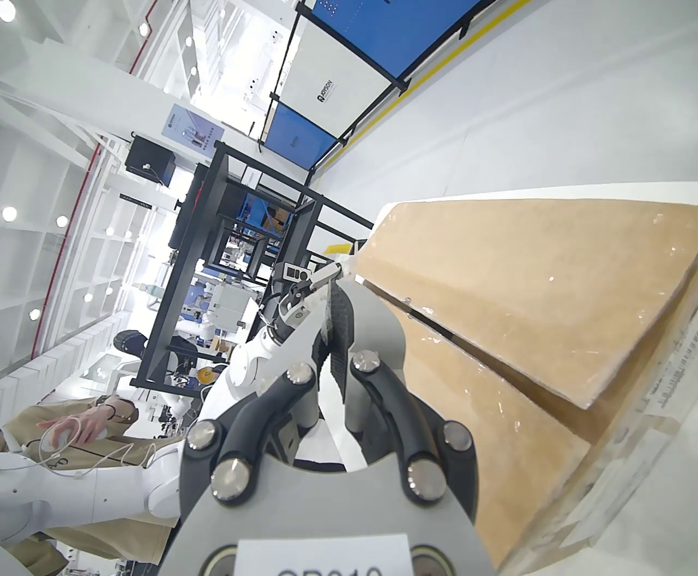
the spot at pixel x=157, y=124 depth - 2.93 m
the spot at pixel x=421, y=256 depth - 0.28 m
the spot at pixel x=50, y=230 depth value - 3.71 m
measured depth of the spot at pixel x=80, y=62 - 2.53 m
